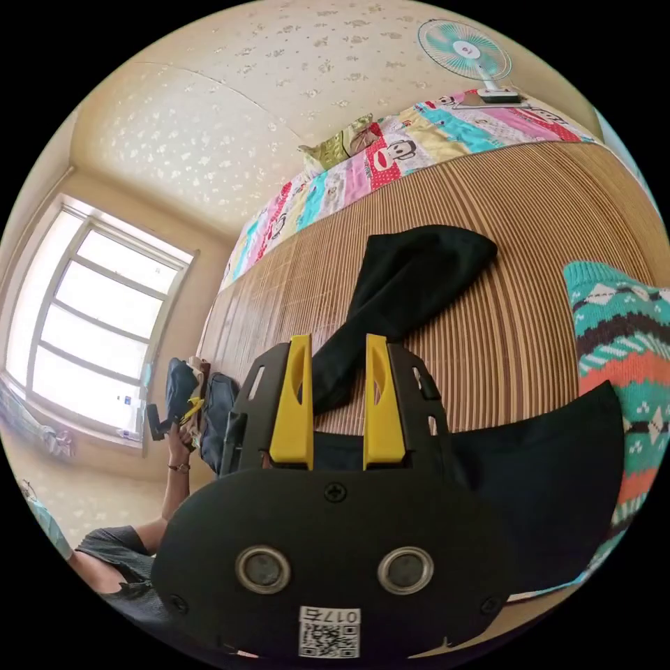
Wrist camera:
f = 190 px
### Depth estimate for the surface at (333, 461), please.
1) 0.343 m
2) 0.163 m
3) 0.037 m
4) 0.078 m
1

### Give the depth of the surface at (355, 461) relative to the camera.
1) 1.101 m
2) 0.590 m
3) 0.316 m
3

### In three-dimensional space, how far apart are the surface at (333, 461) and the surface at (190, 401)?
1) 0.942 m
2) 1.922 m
1

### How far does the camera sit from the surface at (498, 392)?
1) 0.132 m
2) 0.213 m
2

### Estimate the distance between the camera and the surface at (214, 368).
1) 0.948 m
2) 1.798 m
1

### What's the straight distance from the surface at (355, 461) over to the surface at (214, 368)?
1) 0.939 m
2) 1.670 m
1

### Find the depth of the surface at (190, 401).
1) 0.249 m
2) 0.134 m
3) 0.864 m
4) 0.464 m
3

